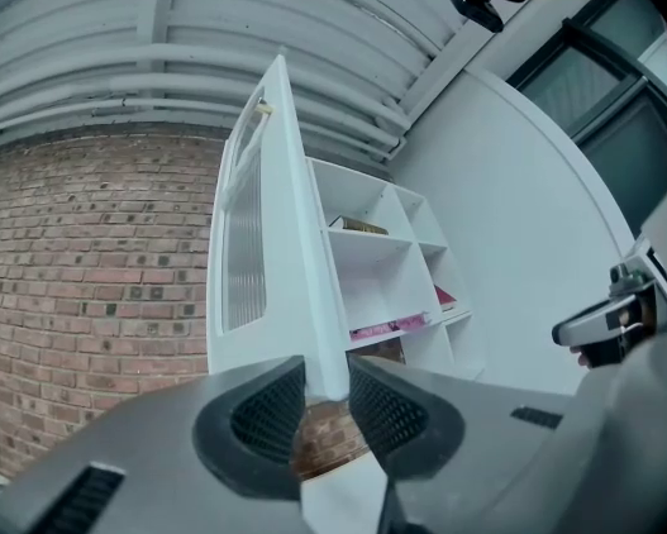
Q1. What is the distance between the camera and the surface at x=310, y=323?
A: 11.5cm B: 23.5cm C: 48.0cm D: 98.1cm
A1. A

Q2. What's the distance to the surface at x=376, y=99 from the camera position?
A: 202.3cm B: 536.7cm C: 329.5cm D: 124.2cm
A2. D

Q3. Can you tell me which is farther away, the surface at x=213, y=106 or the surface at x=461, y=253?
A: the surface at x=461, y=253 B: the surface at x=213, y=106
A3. A

